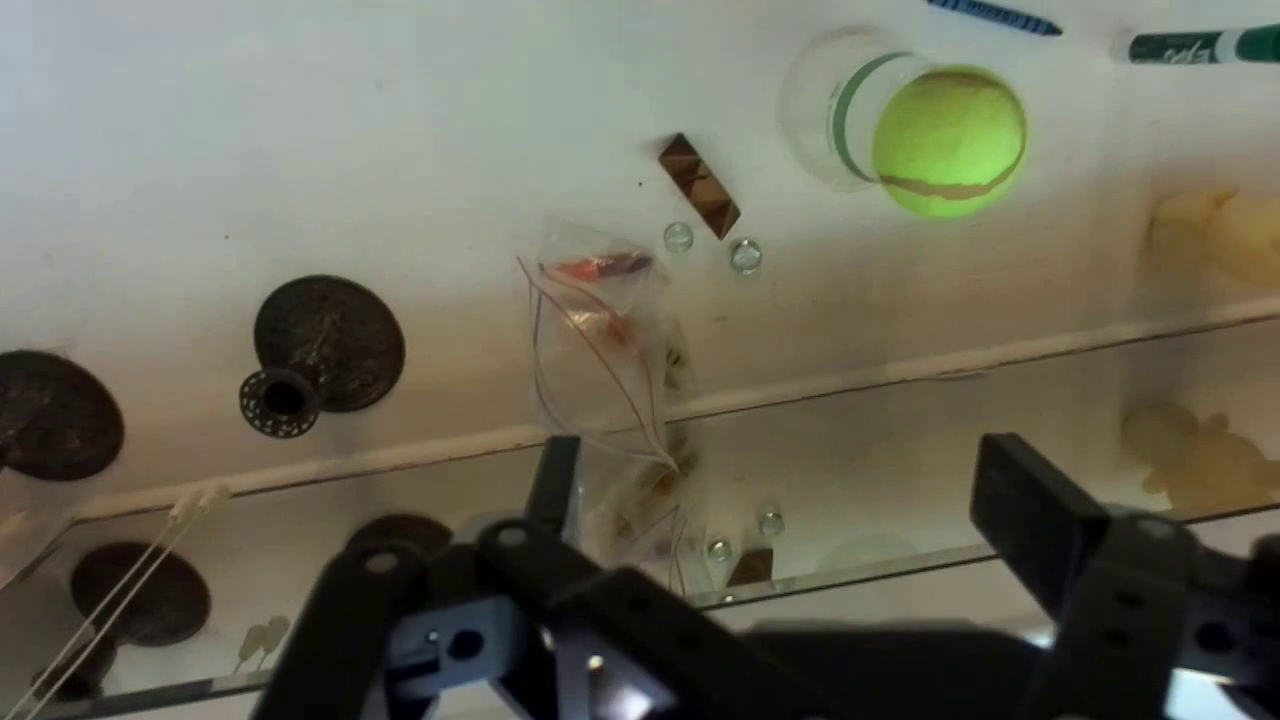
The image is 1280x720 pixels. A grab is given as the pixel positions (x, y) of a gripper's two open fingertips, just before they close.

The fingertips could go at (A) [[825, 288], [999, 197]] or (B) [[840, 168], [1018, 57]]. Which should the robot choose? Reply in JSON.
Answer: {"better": "B", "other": "slips"}

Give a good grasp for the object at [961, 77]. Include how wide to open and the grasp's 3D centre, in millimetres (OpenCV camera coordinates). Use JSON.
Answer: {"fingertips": [[906, 234], [969, 38]], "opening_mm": 84, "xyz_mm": [128, -99, 323]}

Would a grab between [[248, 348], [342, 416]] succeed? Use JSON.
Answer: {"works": true}

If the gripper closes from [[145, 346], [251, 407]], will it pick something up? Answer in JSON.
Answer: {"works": false, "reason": "finger_hits_object"}

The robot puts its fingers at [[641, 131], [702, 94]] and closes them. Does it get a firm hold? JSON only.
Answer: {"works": false, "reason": "misses"}

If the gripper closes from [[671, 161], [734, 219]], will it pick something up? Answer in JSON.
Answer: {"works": false, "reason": "too_narrow"}

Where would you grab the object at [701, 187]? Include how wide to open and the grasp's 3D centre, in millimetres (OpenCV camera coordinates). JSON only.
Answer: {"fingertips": [[672, 209], [729, 165]], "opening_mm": 44, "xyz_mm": [34, -110, 455]}

